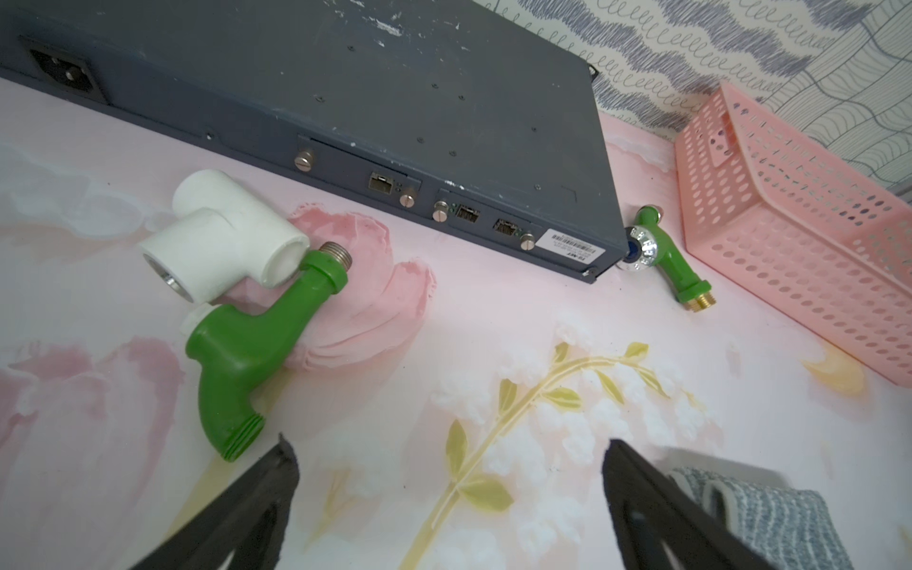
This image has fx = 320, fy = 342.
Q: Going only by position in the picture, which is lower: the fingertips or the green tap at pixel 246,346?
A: The fingertips are lower in the picture.
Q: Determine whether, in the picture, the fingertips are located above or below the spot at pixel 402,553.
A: The fingertips appear above the spot at pixel 402,553 in the picture.
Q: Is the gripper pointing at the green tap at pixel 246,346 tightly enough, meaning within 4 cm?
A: no
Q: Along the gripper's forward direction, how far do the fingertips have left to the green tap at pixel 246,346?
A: 58 mm along the approach axis.
